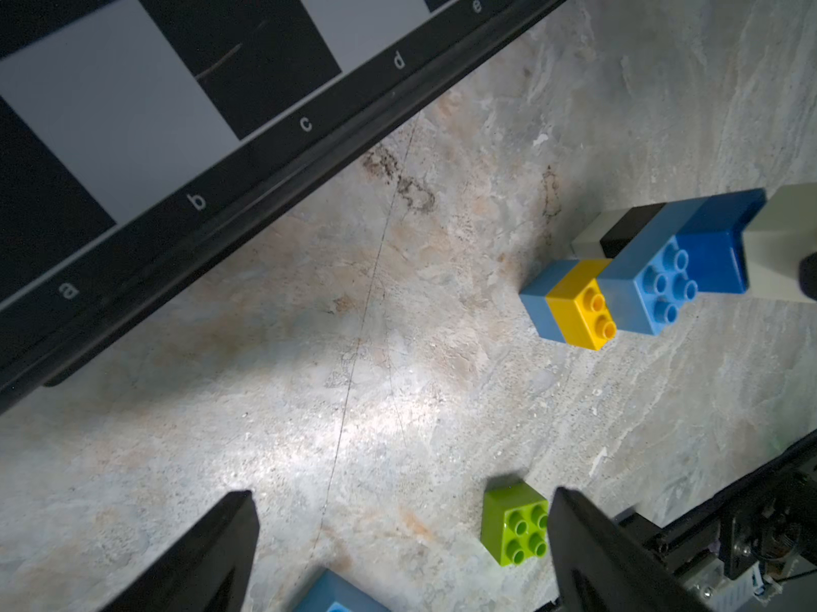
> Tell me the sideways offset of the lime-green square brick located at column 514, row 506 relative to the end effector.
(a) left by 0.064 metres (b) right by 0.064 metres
(b) right by 0.064 metres
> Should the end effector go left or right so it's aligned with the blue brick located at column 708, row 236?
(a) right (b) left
(a) right
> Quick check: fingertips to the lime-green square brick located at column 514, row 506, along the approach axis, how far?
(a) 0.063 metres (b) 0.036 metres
(a) 0.063 metres
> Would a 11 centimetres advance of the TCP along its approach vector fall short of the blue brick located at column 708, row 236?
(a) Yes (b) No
(b) No
